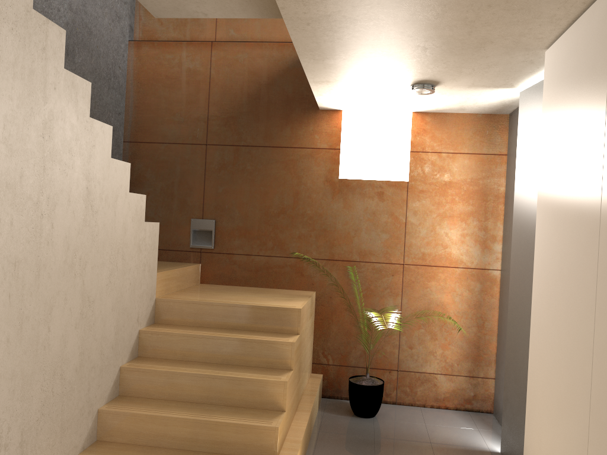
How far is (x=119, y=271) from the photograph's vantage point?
10.4ft

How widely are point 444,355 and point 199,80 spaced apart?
3.24m

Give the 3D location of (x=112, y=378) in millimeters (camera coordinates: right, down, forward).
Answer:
(-1149, 913, 3169)

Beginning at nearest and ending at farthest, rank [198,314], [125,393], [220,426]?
[220,426], [125,393], [198,314]

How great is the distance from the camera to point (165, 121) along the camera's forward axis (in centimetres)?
479

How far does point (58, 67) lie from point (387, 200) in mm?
2849

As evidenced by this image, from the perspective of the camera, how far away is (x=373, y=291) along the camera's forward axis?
179 inches

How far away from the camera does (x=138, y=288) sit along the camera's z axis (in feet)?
11.3

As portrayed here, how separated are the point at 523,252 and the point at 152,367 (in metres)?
2.49

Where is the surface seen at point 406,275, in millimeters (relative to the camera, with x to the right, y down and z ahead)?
(889, 410, 4520)

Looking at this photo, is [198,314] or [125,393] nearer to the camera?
[125,393]

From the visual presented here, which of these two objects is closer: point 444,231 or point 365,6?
point 365,6

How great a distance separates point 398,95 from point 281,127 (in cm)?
113

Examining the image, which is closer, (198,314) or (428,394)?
(198,314)

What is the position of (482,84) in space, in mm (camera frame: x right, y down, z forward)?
(1224, -977, 3589)

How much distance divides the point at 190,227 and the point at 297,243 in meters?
0.99

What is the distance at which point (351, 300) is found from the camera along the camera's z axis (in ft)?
15.0

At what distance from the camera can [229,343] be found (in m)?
3.43

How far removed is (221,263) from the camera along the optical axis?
15.5 feet

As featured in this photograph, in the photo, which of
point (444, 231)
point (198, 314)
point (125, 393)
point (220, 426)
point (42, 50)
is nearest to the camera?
point (42, 50)

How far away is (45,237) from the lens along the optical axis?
7.98 ft

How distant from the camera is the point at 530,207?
133 inches

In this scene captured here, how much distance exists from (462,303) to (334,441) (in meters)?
1.62
